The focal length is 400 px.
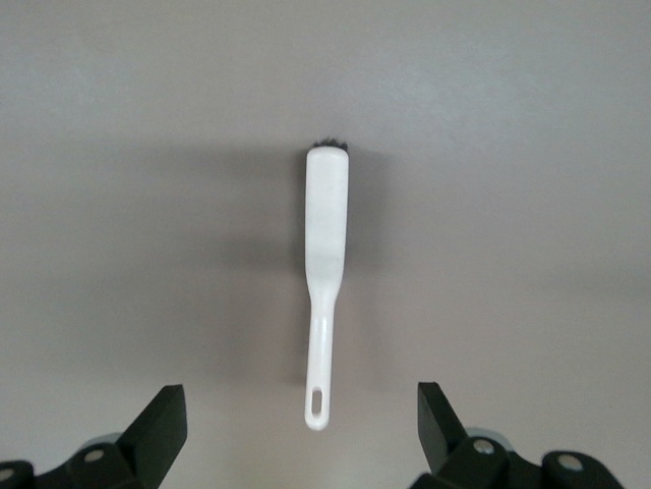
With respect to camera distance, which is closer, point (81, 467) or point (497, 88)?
point (81, 467)

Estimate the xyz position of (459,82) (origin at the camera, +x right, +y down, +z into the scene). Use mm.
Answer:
(126, -157, 374)

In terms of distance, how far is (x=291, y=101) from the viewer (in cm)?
39.2

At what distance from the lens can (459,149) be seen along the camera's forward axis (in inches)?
15.44

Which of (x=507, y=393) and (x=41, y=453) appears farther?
(x=41, y=453)

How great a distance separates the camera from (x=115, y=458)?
0.337ft

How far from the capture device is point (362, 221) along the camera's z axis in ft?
1.383

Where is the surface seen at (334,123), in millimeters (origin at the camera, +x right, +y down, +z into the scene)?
(6, -123, 395)

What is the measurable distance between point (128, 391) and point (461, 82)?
538 millimetres

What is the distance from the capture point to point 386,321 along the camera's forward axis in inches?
17.83

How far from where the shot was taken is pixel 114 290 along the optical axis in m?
0.470

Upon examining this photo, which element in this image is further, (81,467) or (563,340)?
(563,340)

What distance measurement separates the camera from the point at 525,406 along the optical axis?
47.1 cm

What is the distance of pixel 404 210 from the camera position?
414 mm

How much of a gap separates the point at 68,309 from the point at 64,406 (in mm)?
150

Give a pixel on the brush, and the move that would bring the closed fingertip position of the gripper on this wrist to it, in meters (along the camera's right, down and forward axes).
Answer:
(328, 234), offset (0.011, -0.071, 0.219)

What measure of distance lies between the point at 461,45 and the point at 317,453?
1.652 feet

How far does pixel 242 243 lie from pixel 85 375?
0.943 feet
